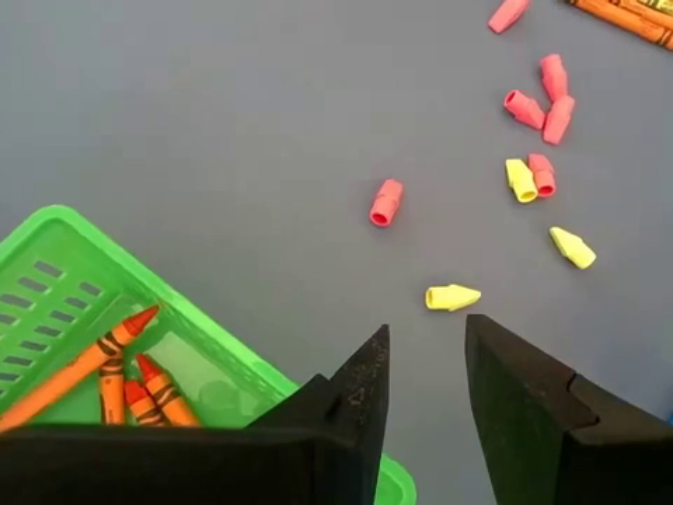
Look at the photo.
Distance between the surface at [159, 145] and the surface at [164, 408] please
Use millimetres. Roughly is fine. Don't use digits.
one hundred nineteen millimetres

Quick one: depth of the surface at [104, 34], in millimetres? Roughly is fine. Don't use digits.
two hundred thirty-three millimetres

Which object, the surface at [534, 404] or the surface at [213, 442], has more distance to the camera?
the surface at [534, 404]

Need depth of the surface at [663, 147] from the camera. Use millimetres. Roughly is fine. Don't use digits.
two hundred forty-five millimetres

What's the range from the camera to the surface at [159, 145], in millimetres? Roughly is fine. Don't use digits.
two hundred twenty-one millimetres

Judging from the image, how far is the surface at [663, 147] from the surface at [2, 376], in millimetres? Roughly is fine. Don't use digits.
three hundred thirty-six millimetres

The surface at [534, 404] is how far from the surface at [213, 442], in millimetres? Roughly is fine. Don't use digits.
forty-nine millimetres

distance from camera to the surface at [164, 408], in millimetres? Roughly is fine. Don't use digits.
one hundred eighty-three millimetres

